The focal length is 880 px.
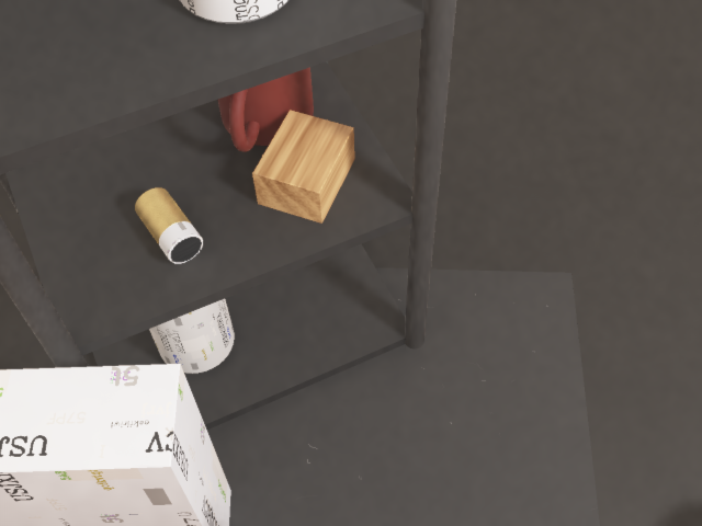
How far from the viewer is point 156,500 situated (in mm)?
530

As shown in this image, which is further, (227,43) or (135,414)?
(135,414)

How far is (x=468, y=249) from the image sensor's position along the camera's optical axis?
32.71 inches

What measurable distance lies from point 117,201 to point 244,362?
196 mm

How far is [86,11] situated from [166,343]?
12.11 inches

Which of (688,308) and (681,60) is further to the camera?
(681,60)

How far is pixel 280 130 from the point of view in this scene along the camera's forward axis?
2.026 feet

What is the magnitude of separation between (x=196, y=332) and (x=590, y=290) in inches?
14.10

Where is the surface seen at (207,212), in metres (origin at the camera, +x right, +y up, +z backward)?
(-0.101, 0.036, -0.623)

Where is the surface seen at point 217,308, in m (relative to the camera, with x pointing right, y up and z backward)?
(-0.106, -0.036, -0.698)

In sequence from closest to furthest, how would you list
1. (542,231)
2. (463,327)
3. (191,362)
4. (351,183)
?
(351,183), (191,362), (463,327), (542,231)

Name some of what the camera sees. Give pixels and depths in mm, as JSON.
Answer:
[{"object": "battery", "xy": [168, 226], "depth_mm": 585}, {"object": "block", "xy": [304, 166], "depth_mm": 599}]

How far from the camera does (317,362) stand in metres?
0.755

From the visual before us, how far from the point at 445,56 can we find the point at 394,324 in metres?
0.331

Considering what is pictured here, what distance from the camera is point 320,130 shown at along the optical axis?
61.7 cm

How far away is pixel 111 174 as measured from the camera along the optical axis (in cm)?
64.5

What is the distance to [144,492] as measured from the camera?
51.9 centimetres

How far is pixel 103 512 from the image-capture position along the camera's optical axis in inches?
21.49
